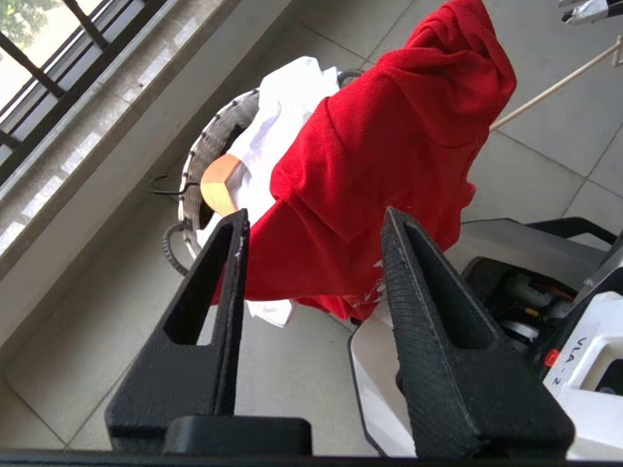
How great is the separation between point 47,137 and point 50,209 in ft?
0.457

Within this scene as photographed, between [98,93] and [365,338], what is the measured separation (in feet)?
2.322

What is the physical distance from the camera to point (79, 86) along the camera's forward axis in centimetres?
78.0

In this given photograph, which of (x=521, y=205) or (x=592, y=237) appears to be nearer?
(x=592, y=237)

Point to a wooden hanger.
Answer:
(220, 185)

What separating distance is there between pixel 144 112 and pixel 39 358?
64.9cm

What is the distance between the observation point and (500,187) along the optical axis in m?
1.020

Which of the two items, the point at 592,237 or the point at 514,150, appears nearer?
the point at 592,237

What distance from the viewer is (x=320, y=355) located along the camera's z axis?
93.7 centimetres

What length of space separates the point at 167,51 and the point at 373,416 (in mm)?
800

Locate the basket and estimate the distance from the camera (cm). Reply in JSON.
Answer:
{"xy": [200, 149], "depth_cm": 72.9}

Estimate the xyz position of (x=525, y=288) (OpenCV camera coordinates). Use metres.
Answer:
(0.392, 0.102, 0.803)

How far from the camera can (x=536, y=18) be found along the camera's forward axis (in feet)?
3.741

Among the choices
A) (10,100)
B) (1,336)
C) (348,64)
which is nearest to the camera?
(10,100)

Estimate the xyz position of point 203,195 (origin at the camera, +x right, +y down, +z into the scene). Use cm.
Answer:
(-18.3, -6.4, 69.8)

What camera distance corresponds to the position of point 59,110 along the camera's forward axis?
77.0 centimetres

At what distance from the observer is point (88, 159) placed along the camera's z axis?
80.2cm

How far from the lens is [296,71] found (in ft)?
2.360

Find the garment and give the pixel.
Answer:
(381, 161)

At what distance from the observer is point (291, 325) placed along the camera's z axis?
37.73 inches
